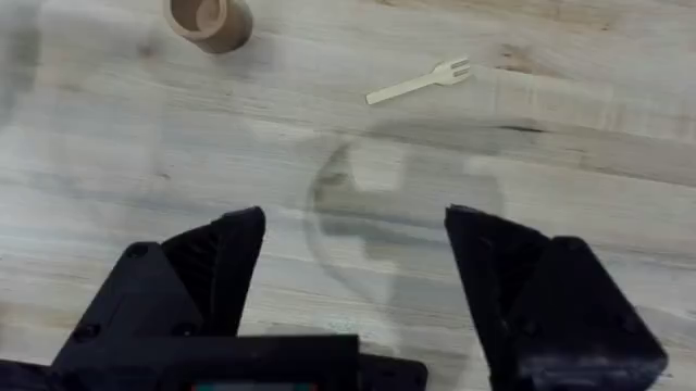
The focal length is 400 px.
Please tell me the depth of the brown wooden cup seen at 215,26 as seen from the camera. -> 14.1 inches
